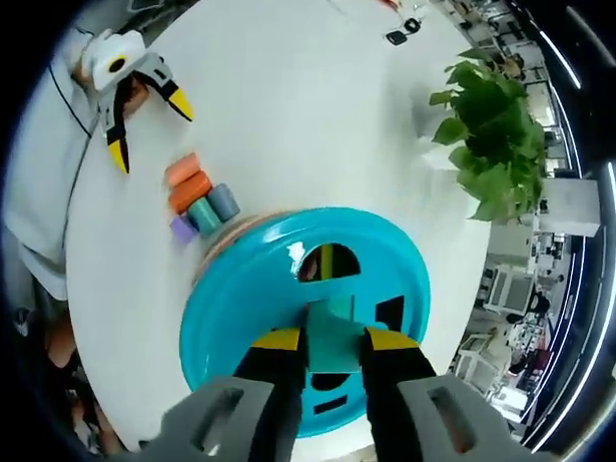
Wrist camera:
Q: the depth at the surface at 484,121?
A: about 21.8 centimetres
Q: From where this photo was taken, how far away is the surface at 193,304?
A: about 9.0 centimetres
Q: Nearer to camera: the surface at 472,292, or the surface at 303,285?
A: the surface at 303,285
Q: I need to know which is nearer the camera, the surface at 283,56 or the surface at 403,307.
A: the surface at 403,307
